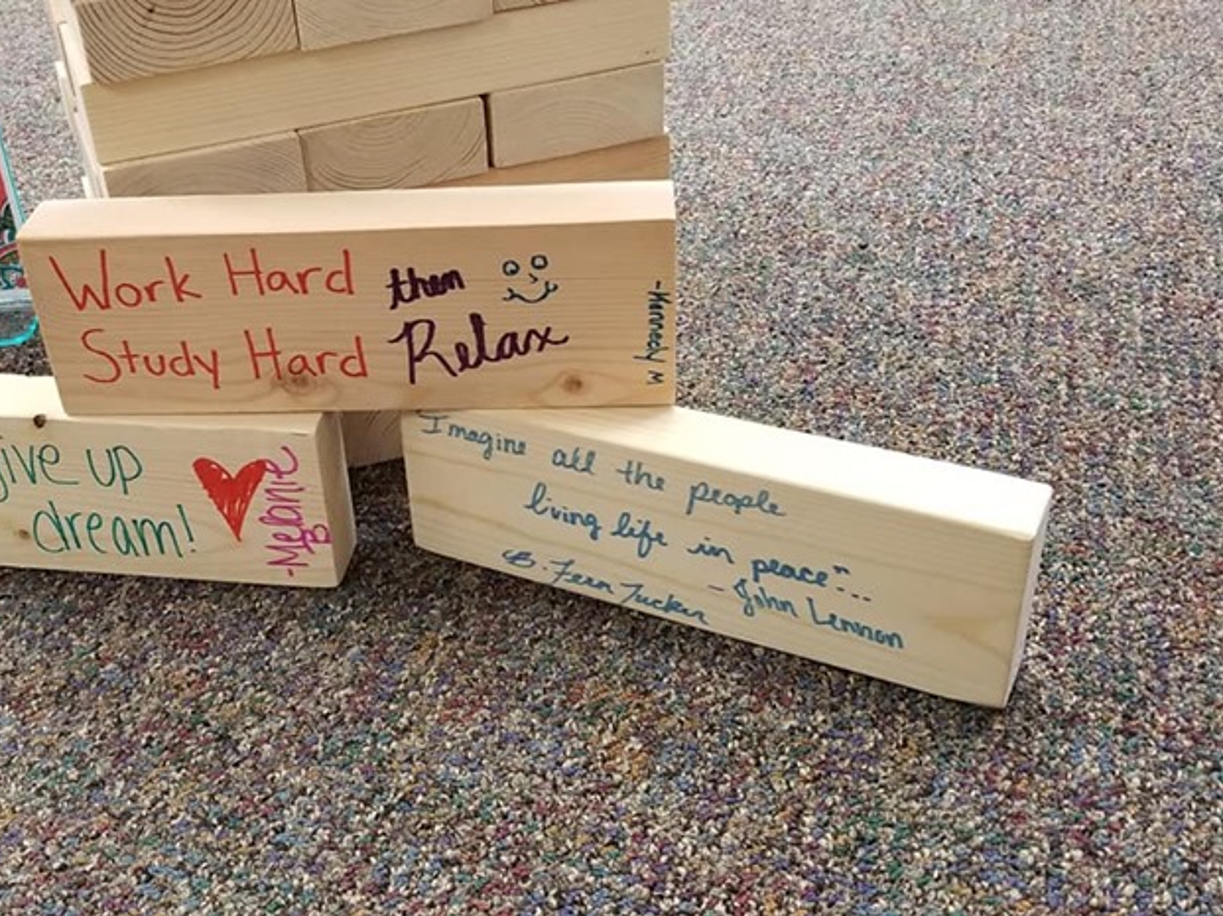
closer: point [763, 367] or point [1021, 737] ... point [1021, 737]
the pale pine wood block at pixel [355, 300] depth (from camera) ... 34 inches
distance camera to point [629, 30] ... 37 inches
the pale pine wood block at pixel [355, 300] to point [290, 511] dist ... 4 inches
